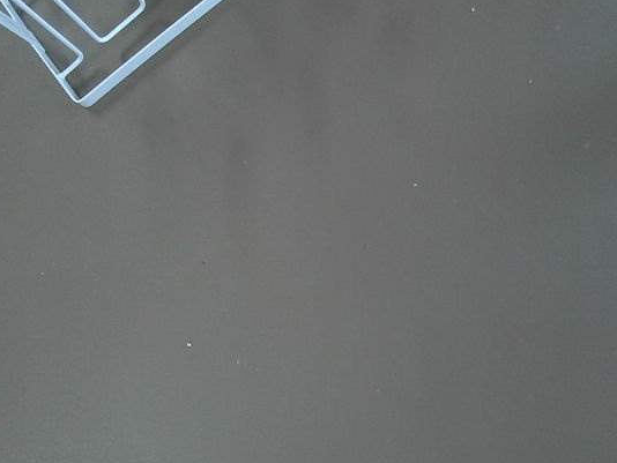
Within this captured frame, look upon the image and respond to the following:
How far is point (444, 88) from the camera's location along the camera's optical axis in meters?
0.387

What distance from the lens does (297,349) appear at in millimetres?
389

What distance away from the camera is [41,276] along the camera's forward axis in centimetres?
40.5

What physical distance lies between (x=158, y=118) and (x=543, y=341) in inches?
12.64

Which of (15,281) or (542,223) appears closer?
(542,223)

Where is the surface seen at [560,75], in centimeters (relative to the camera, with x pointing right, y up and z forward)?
(17.8, 11.0, 38.2)

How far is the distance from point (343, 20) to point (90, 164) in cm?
21.7

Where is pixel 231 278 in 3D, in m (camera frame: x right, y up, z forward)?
(-0.056, -0.035, 0.394)

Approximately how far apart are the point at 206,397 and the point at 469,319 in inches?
7.82

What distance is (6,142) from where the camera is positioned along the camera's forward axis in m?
0.410

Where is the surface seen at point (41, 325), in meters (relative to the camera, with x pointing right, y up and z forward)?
(-0.202, -0.071, 0.404)

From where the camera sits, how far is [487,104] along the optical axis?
15.15 inches

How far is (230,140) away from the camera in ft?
1.304

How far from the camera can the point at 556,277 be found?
0.377 metres

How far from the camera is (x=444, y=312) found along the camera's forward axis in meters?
0.382

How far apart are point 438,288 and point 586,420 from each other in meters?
0.136

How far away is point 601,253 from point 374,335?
16.7 cm

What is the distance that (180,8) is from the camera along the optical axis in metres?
0.403

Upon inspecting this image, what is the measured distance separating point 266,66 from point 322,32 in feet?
0.157
